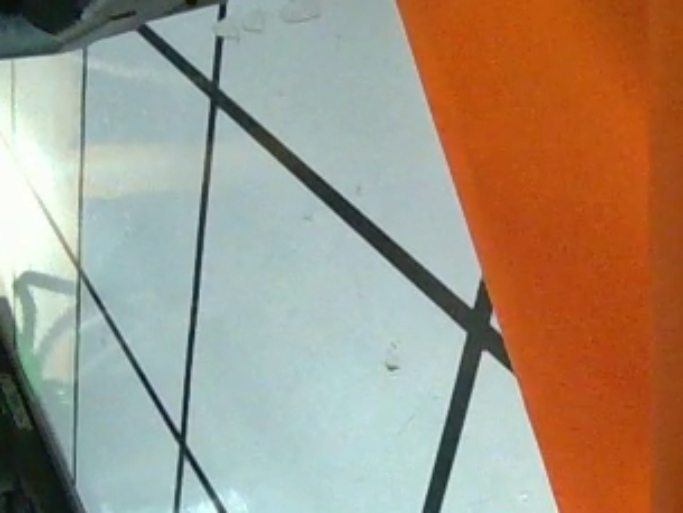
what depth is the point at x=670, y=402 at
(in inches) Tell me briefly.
About 3.8in from the camera.
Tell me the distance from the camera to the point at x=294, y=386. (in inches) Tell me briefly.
The depth is 7.2in.
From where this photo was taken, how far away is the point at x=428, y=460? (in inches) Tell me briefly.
Looks like 5.6in.
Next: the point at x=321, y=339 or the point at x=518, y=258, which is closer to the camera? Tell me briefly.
I'd say the point at x=518, y=258.
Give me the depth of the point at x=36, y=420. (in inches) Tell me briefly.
About 16.5in.
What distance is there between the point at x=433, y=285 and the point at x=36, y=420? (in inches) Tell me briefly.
12.8in
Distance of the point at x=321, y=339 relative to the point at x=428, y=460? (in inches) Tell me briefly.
1.5in
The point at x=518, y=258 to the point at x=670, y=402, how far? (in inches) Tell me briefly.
Just about 1.1in.
